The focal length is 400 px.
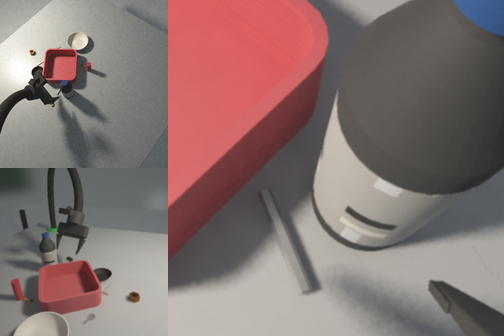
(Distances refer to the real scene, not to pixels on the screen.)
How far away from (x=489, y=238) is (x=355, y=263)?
0.084 metres

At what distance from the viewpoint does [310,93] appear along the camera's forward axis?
23.3cm

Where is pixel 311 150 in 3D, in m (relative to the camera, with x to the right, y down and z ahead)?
(-0.016, -0.011, 0.259)

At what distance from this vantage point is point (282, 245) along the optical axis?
22.5 centimetres

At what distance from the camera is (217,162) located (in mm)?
186

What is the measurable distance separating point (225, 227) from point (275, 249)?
3.3 centimetres

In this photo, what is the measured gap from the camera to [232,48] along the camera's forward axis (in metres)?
0.277

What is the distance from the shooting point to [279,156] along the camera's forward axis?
254 mm

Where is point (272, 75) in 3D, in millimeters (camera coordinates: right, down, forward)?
(-43, -62, 273)

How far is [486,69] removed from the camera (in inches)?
4.31

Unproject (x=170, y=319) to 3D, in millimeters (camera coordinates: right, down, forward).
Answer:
(-90, 83, 208)

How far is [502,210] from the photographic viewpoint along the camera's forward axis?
0.262m

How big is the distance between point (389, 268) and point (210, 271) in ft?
0.342

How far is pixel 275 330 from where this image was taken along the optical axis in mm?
214

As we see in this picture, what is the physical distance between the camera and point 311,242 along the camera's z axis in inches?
9.29
